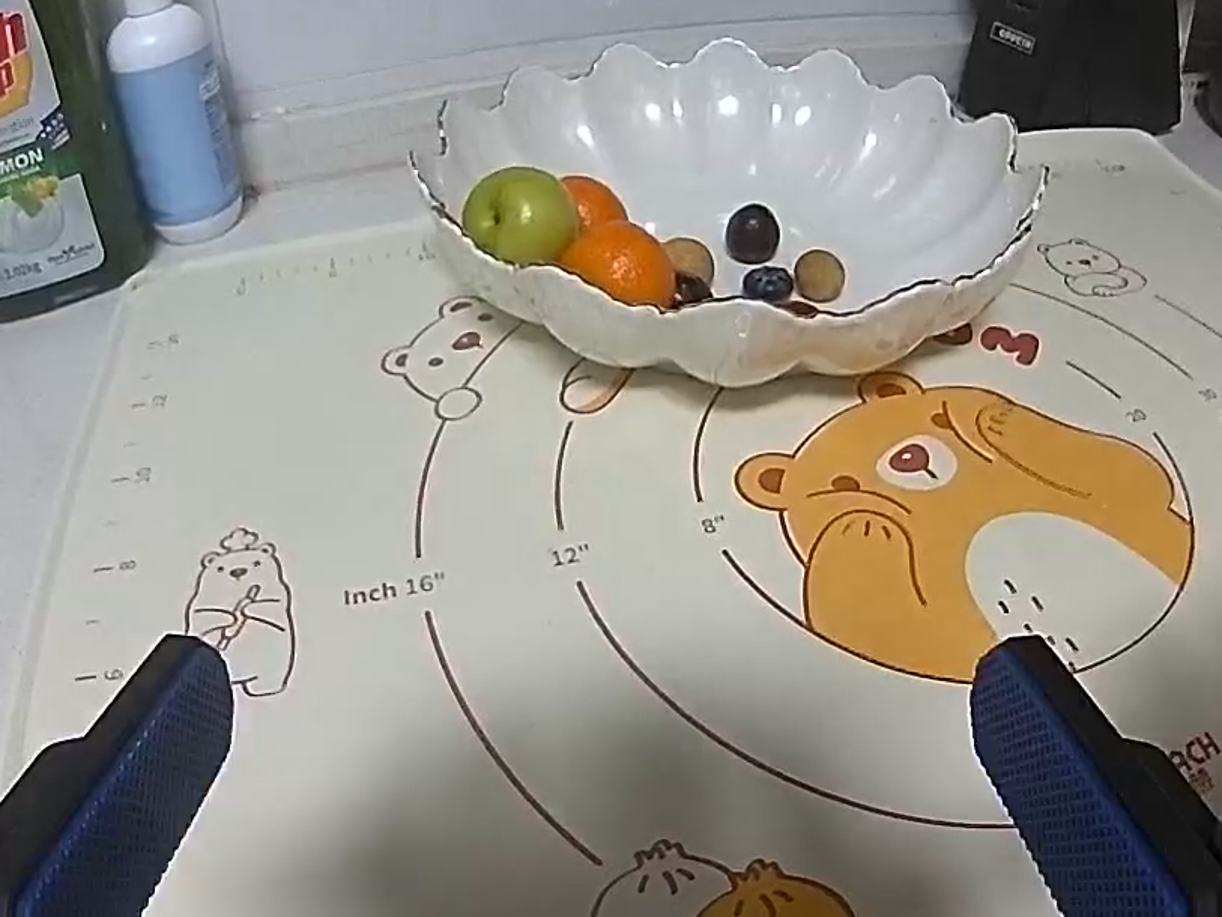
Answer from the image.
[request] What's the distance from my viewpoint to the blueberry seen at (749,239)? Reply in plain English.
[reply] Judging by eye, the blueberry seen at (749,239) is 42 cm from the camera.
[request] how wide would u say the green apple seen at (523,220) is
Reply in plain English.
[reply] The width across the green apple seen at (523,220) works out to 4 cm.
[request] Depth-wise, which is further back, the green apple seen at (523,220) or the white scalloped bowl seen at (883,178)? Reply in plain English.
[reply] Between the green apple seen at (523,220) and the white scalloped bowl seen at (883,178), the object deeper in the scene is the white scalloped bowl.
